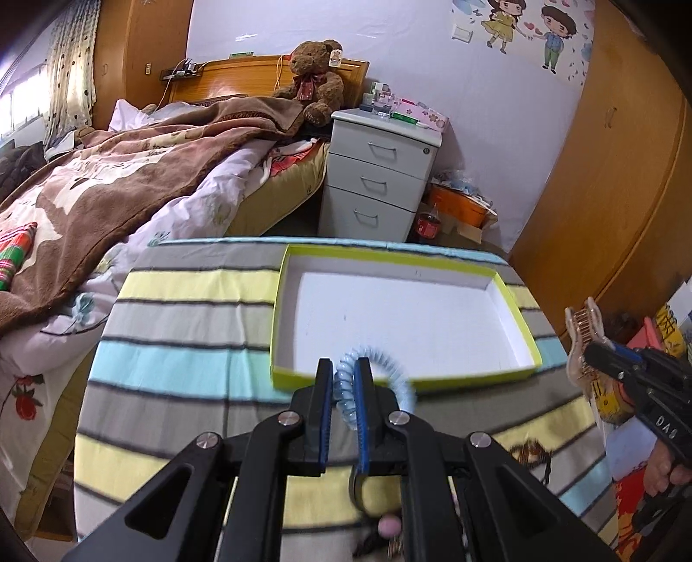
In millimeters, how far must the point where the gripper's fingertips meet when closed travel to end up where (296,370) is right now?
94

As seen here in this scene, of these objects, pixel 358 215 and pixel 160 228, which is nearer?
pixel 160 228

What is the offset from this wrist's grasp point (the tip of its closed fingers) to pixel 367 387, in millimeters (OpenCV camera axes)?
(10, -1, -35)

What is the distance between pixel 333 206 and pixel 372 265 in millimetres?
818

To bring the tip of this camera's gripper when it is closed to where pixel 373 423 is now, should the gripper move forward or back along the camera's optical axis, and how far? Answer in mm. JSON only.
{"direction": "back", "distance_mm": 53}

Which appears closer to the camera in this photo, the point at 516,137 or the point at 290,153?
the point at 290,153

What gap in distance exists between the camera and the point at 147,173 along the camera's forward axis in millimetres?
556

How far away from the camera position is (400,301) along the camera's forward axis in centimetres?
28.8

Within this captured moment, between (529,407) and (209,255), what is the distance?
1.334 ft

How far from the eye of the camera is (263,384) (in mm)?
200

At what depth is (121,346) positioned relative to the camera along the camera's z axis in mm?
187

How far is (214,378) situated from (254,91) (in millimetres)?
1610

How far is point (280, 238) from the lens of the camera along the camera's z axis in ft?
1.090

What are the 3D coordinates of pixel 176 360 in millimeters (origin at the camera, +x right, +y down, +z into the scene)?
(-145, 55, 195)

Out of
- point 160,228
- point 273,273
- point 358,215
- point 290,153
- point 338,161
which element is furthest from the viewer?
point 358,215

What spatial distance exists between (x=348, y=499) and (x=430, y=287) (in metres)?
0.250

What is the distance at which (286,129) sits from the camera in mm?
836

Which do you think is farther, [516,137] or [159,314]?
[516,137]

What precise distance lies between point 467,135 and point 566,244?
704 mm

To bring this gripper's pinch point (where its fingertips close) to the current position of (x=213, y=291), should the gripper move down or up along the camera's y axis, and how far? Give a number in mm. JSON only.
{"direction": "up", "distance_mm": 41}

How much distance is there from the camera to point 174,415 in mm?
164

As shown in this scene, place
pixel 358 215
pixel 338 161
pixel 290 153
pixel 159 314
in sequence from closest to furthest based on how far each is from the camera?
pixel 159 314 → pixel 290 153 → pixel 338 161 → pixel 358 215

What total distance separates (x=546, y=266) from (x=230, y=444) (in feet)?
3.852

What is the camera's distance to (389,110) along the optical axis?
88.0cm

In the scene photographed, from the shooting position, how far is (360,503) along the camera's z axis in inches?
5.79

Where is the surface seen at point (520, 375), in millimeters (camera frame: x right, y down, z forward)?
(188, 83, 227)

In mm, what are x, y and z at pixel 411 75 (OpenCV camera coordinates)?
(337, -1076, 919)
